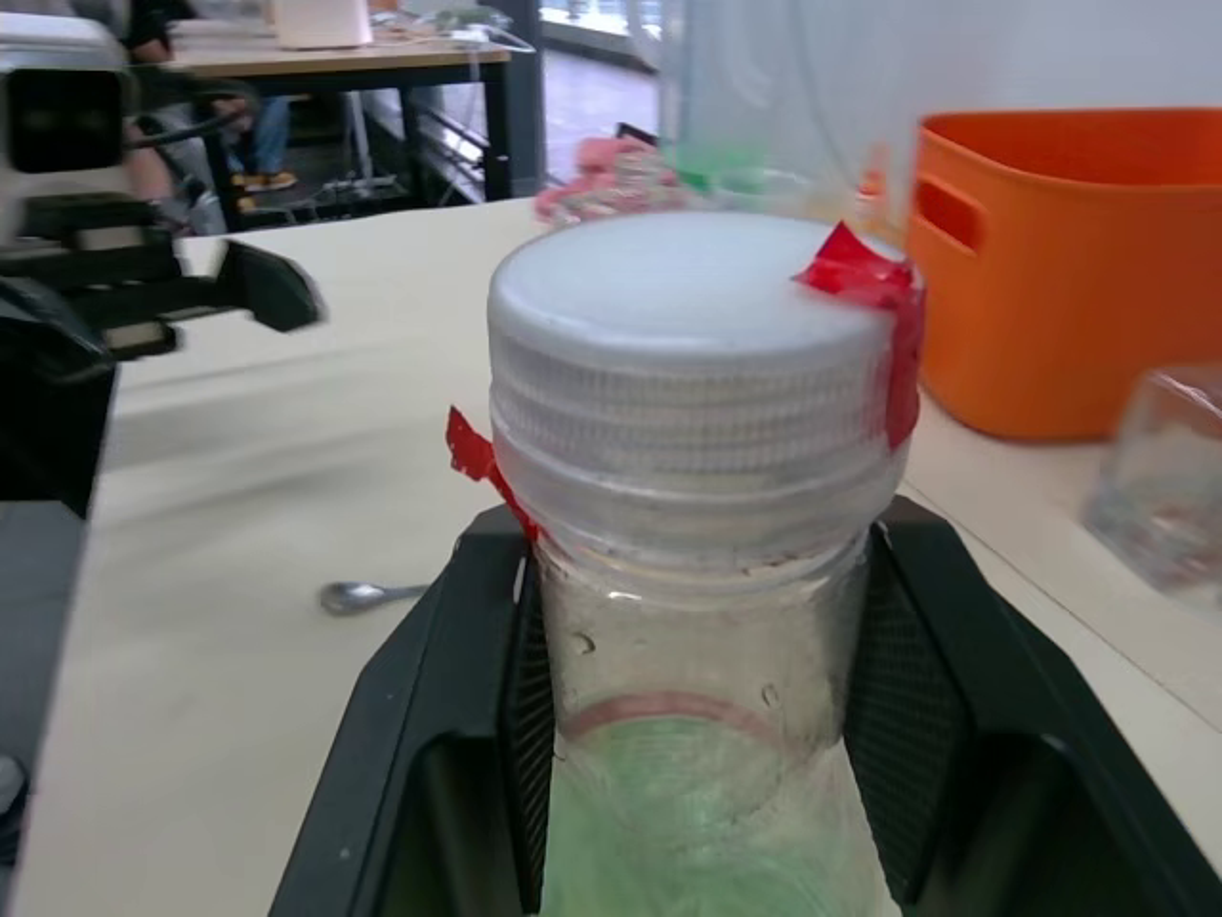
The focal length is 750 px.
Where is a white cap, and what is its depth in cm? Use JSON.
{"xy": [690, 400], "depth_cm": 5.7}
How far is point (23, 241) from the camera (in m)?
0.257
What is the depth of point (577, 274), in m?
0.068
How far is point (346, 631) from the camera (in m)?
0.303
